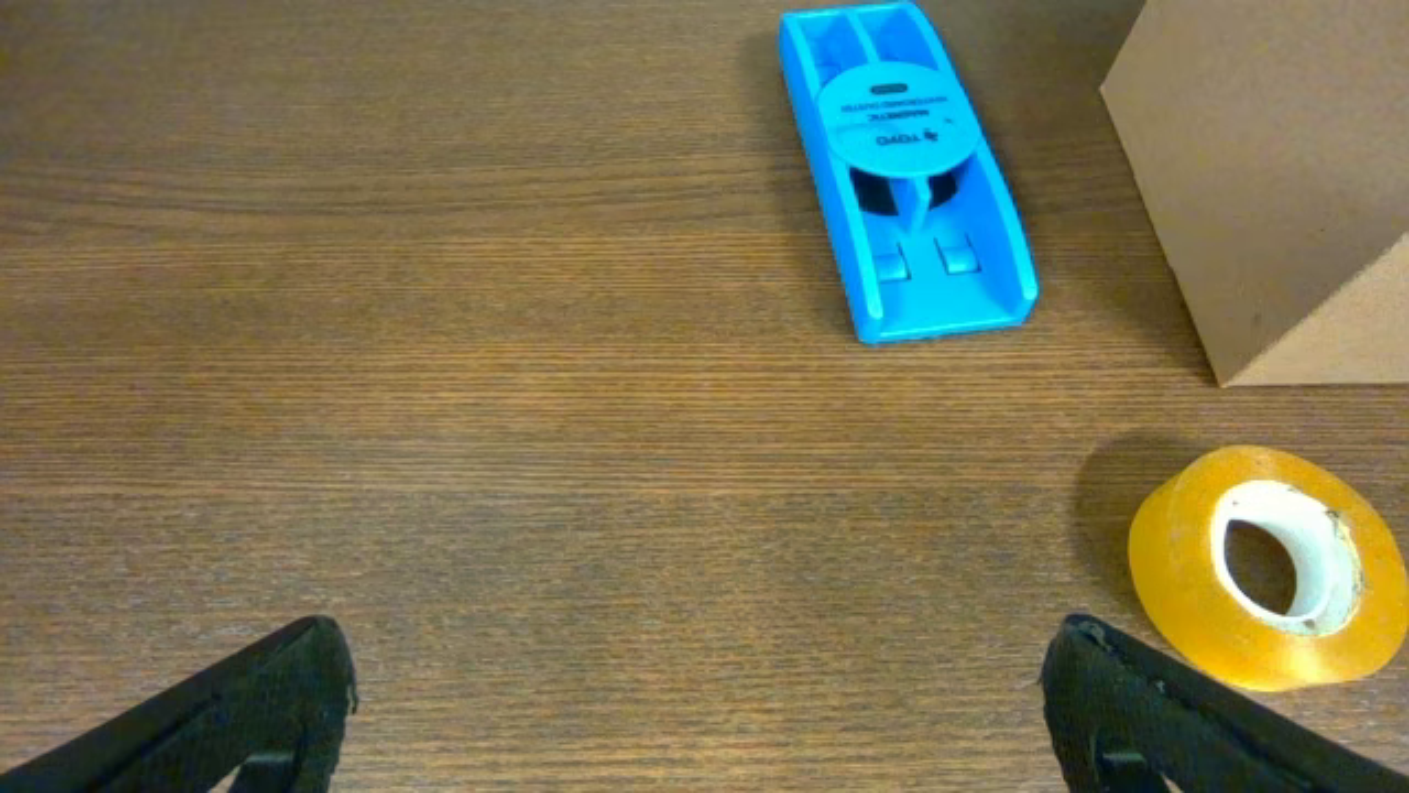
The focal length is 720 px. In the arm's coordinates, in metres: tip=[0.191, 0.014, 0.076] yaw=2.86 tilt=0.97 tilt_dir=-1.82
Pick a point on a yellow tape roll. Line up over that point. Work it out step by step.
Yellow tape roll: at (1328, 642)
Where the gripper would land: (716, 717)
Error right in the image ~ 0.139 m
Error up in the image ~ 0.014 m
Image right, in the arm's axes = (cos(yaw), sin(yaw)) = (cos(2.86), sin(2.86)) = (-0.961, 0.278)
Image up, in the arm's axes = (-sin(yaw), cos(yaw)) = (-0.278, -0.961)
Move = error right * image right + error up * image up = 0.139 * (-0.961, 0.278) + 0.014 * (-0.278, -0.961) = (-0.137, 0.025) m
Target = tip + move = (0.191, 0.014) + (-0.137, 0.025) = (0.054, 0.039) m
Distance to move = sqrt((-0.137)**2 + 0.025**2) = 0.139 m
Lined up already (within 0.02 m)? 0.139 >= 0.02, so no
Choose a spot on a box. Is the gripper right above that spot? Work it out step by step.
Box: at (1255, 91)
Where the gripper would land: (716, 717)
Error right in the image ~ 0.150 m
Error up in the image ~ 0.154 m
Image right, in the arm's axes = (cos(yaw), sin(yaw)) = (cos(2.86), sin(2.86)) = (-0.961, 0.278)
Image up, in the arm's axes = (-sin(yaw), cos(yaw)) = (-0.278, -0.961)
Move = error right * image right + error up * image up = 0.150 * (-0.961, 0.278) + 0.154 * (-0.278, -0.961) = (-0.187, -0.106) m
Target = tip + move = (0.191, 0.014) + (-0.187, -0.106) = (0.004, -0.092) m
Distance to move = sqrt((-0.187)**2 + (-0.106)**2) = 0.215 m
Lined up (within 0.02 m)? 0.215 >= 0.02, so no
